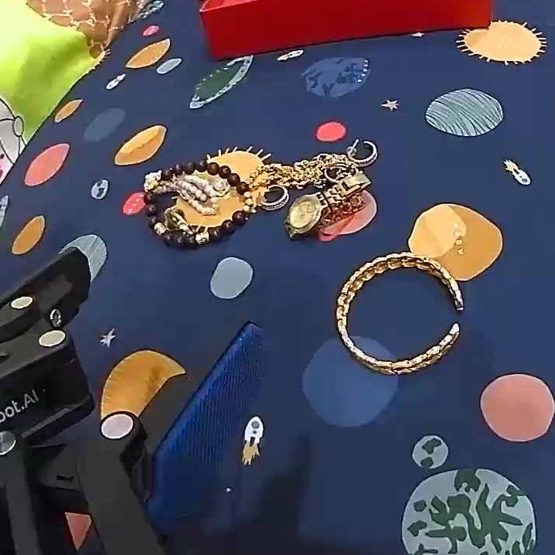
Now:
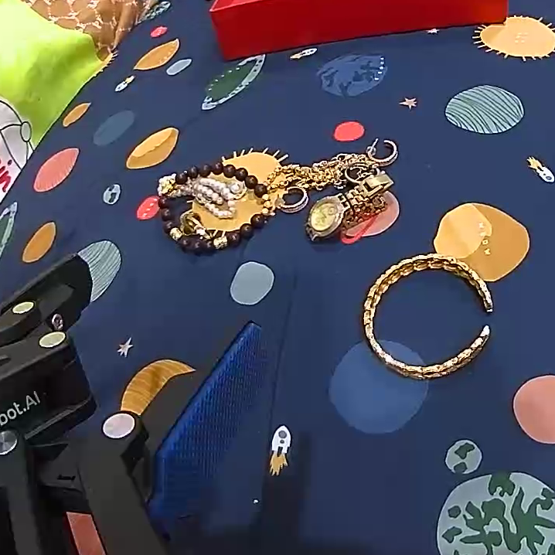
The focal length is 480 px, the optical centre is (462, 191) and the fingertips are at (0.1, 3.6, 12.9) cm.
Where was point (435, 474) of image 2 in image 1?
[402, 468]
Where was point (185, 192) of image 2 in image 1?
[170, 189]
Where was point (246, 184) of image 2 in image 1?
[228, 181]
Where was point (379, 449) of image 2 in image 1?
[349, 442]
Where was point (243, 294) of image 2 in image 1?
[223, 289]
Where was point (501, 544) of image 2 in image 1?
[465, 539]
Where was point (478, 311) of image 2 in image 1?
[449, 310]
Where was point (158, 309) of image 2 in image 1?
[141, 302]
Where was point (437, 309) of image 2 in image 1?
[409, 306]
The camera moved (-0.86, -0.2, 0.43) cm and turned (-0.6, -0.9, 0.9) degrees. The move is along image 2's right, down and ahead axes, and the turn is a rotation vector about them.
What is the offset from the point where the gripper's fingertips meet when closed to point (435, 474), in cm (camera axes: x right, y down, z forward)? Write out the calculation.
Same point in image 1: (402, 468)
Lens distortion: too large to triangulate
Estimated depth ≈ 16.2 cm
Right of the camera ≈ -1.0 cm
Down from the camera ≈ 10.9 cm
From the fingertips = (right, down, depth) − fingertips = (-1.0, 10.9, 16.2) − (0.1, 3.6, 12.9) = (-1.1, 7.3, 3.3) cm
Would the fingertips close on that exact spot? no
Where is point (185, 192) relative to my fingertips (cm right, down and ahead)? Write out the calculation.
Same point in image 1: (170, 189)
Lens distortion: too large to triangulate
Estimated depth ≈ 25.7 cm
Right of the camera ≈ -16.8 cm
Down from the camera ≈ 0.1 cm
From the fingertips = (right, down, depth) − fingertips = (-16.8, 0.1, 25.7) − (0.1, 3.6, 12.9) = (-16.9, -3.5, 12.8) cm
Would the fingertips close on that exact spot? no
